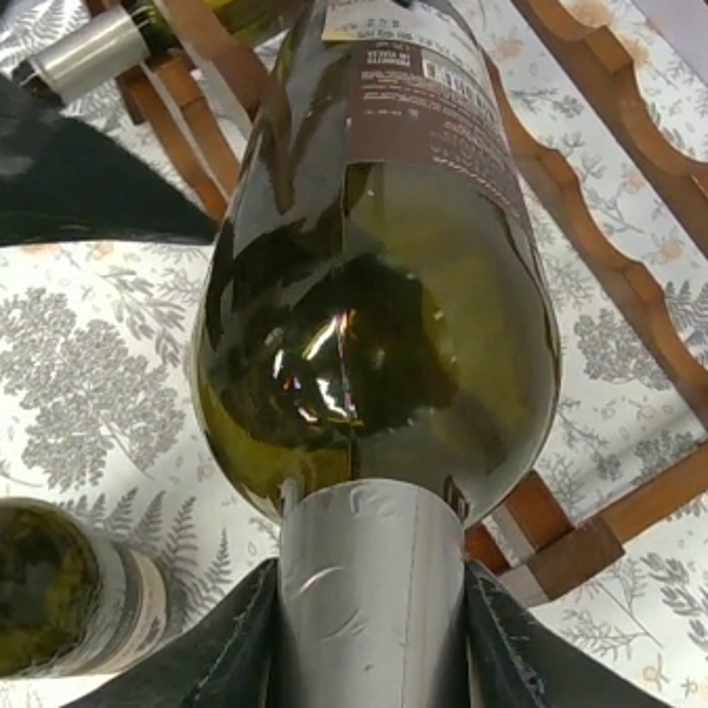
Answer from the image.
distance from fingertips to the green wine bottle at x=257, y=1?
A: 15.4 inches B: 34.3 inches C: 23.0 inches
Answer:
A
